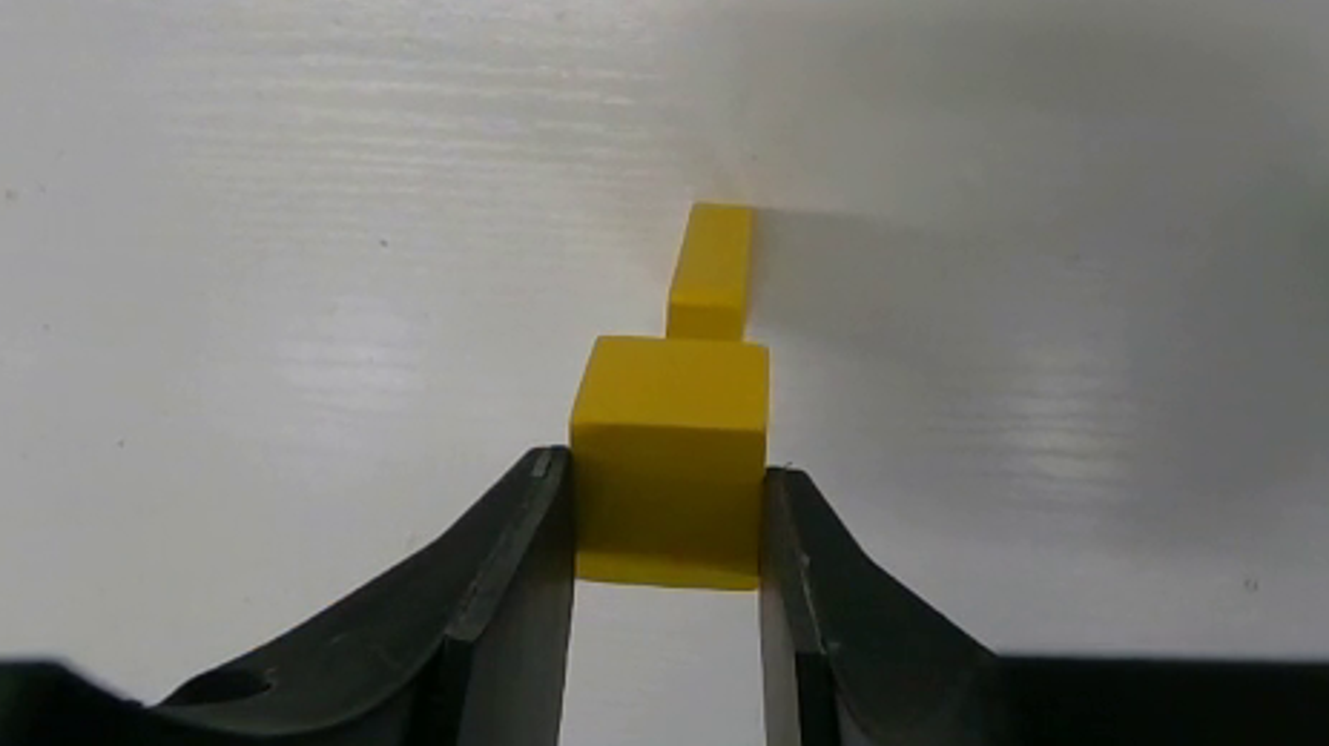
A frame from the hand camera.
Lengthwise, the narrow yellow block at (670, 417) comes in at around 3.4 cm.
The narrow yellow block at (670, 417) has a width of 2.4 cm.
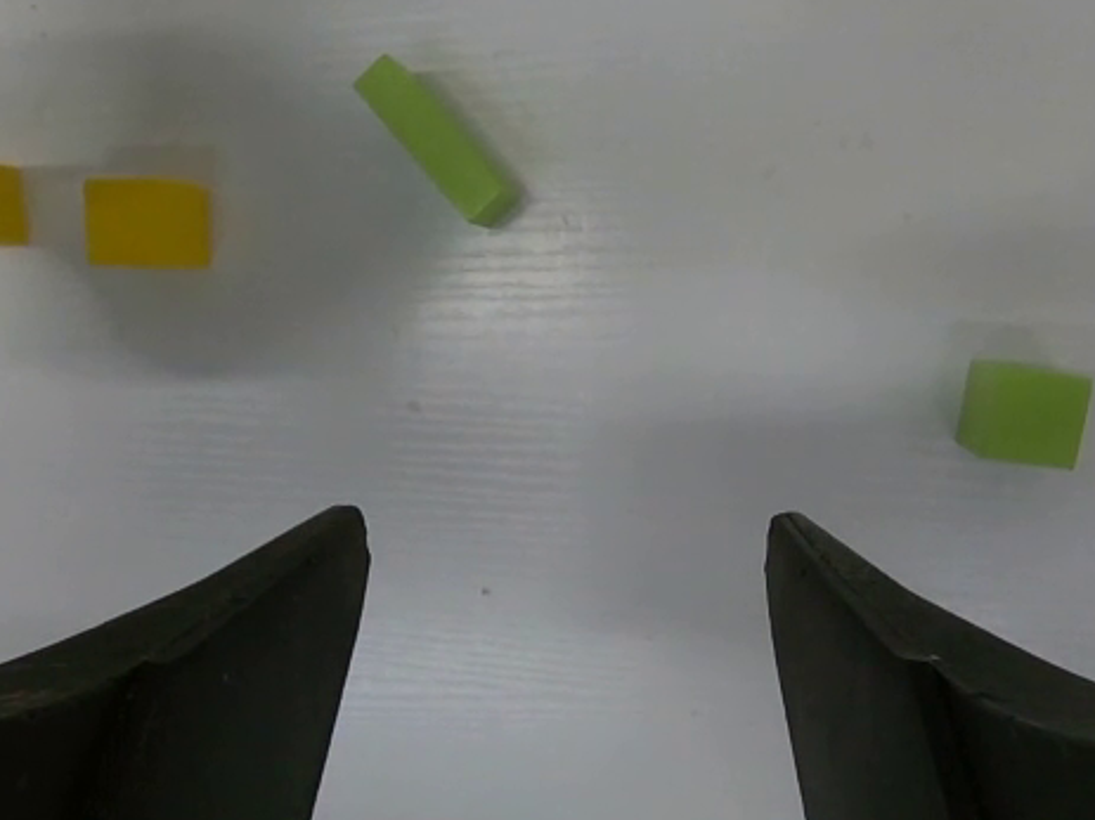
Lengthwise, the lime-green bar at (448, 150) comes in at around 5.4 cm.
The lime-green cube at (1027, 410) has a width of 3.2 cm.
